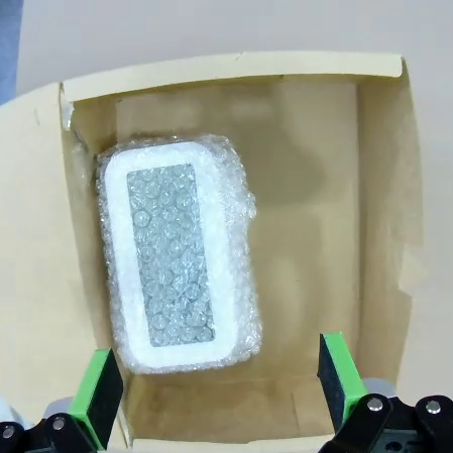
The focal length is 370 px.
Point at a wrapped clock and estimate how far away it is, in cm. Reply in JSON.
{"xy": [178, 252], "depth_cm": 21.5}
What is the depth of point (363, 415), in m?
0.089
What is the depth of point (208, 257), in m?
0.216
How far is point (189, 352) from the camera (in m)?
0.221
